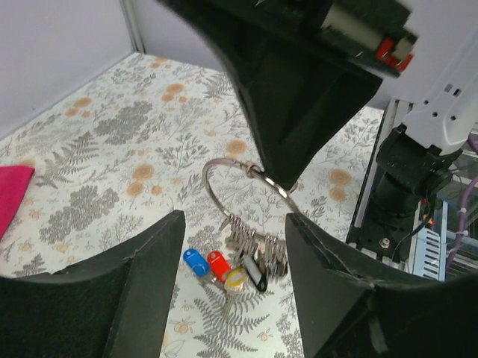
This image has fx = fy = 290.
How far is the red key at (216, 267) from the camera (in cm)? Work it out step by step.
Actual span ≈ 2.5 cm
Endpoints: (211, 271), (227, 260)
Apparent span = √((227 - 211)² + (271 - 260)²) = 19 px
Distance = focal length × actual span / apparent span = 290 × 2.5 / 19 = 38.2 cm
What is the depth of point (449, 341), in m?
0.040
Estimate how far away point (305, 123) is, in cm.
15.0
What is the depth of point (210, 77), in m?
0.747
